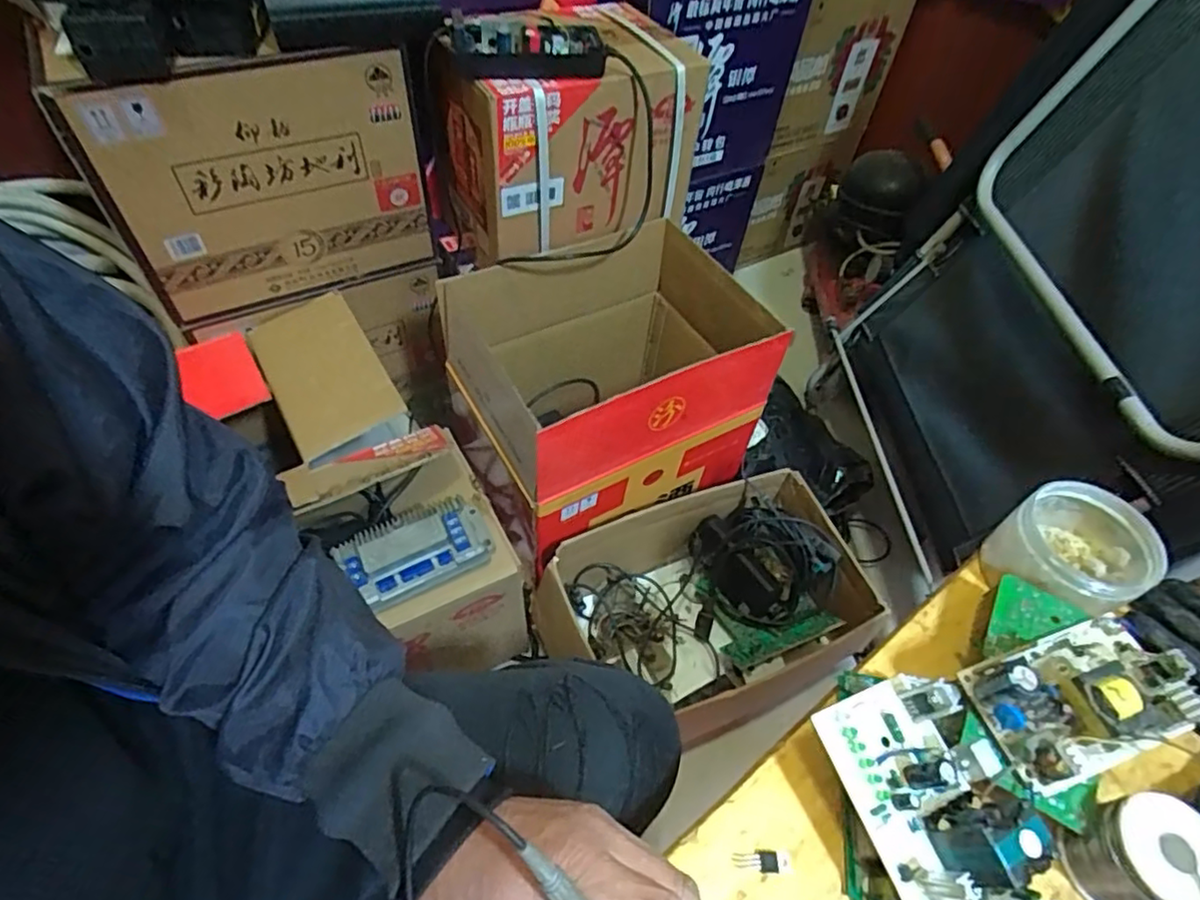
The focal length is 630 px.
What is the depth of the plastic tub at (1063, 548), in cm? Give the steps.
Edge pixels: (1009, 514), (1162, 580)
Real size: about 11.5 cm
Apparent size = sqrt((1162 - 1009)^2 + (580 - 514)^2) = 167 px
Distance = focal length * real size / apparent size = 630 * 11.5 / 167 = 43.4 cm
